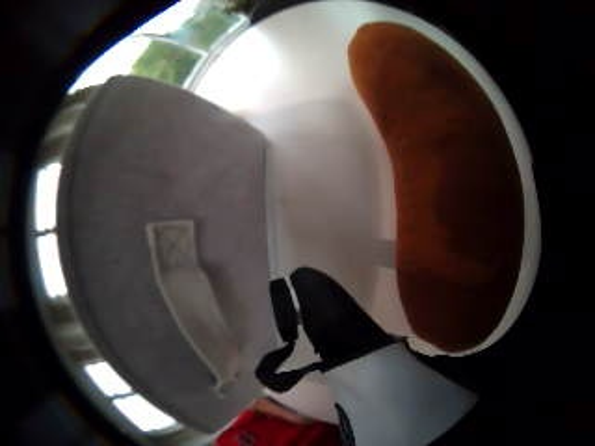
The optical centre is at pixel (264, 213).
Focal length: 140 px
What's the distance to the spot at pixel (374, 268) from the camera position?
The spot at pixel (374, 268) sits about 10.2 cm away.
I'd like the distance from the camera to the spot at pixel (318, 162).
I'd say 13.0 cm.
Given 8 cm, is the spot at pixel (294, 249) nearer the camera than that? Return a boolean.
False
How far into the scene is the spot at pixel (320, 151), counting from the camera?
Approximately 12.8 cm.
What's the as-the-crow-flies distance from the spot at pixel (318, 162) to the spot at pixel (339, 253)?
About 8.9 cm apart.
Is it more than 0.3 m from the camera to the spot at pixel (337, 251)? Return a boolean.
False
